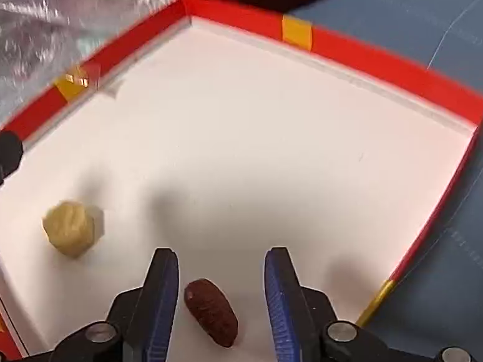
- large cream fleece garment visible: false
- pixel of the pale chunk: <72, 228>
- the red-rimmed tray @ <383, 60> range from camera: 209 mm
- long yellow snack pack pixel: not in frame
